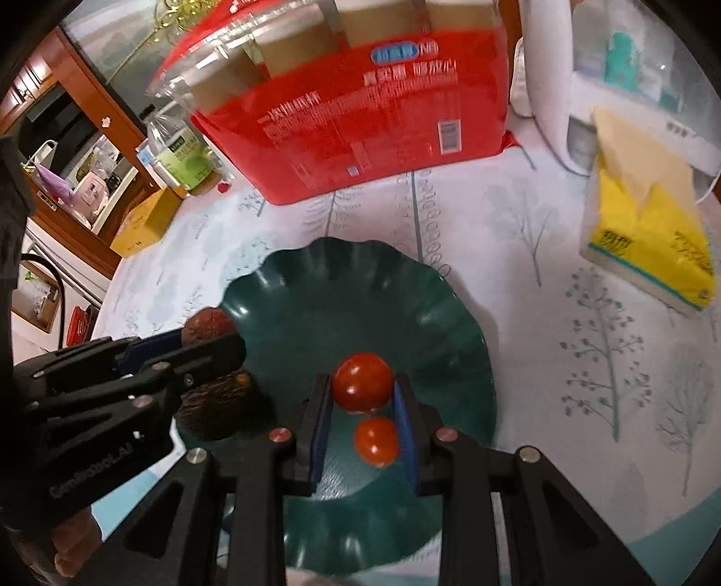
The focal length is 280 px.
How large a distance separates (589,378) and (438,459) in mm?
142

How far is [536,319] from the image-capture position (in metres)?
0.163

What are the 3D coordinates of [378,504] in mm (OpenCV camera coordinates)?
(11, 125, 131)

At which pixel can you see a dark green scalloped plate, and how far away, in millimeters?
(360,277), 203 millimeters

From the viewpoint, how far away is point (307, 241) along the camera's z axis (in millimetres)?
261

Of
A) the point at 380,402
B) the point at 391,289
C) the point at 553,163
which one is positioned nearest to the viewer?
the point at 380,402

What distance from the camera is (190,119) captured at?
18.5 centimetres

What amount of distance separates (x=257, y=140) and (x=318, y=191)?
0.091 meters

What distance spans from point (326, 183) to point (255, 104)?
0.384 feet

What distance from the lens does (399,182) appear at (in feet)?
0.864

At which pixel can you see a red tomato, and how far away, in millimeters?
[362,382], 109 millimeters

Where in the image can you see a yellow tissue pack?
(646, 227)

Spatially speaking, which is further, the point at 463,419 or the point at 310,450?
the point at 463,419

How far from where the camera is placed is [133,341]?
10.9 centimetres

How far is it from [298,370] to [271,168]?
0.619 feet

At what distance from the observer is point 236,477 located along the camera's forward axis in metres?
0.060

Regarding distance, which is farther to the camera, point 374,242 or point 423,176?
point 423,176

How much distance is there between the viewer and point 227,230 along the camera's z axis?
32.0 cm

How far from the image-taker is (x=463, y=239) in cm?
21.0

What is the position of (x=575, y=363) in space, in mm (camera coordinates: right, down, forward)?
(143, 44, 139)
